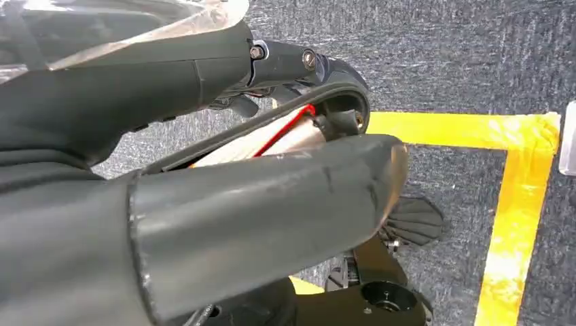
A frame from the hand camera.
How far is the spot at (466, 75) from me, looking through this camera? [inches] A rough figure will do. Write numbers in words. Twenty-one inches
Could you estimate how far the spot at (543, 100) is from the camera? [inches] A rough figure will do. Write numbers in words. Nineteen inches
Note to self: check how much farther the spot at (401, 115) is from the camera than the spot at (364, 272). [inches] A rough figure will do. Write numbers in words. Eleven inches
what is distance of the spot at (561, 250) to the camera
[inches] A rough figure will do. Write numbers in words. Nineteen inches
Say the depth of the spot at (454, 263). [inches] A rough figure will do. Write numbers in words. Twenty-two inches
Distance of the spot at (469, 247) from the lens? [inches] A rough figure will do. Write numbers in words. Twenty-two inches
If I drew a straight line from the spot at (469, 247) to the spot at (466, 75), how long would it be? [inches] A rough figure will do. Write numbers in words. Thirteen inches
